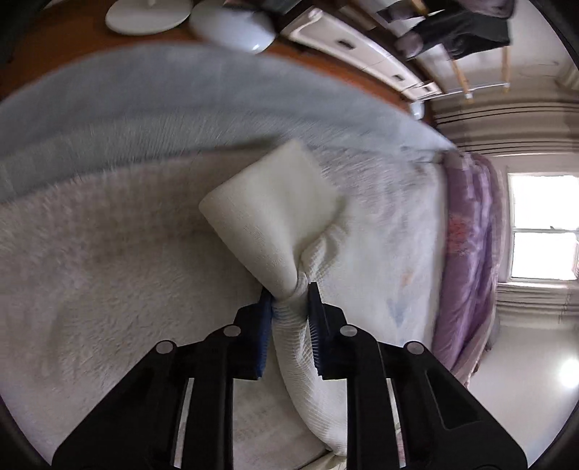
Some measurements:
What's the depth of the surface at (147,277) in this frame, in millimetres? 114 millimetres
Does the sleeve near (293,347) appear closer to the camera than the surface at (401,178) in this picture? Yes
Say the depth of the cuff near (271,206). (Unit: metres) 0.12 metres
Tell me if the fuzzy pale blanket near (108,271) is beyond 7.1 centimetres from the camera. Yes
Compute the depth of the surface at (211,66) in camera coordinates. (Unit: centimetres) 11 centimetres
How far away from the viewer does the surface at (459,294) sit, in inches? 18 inches
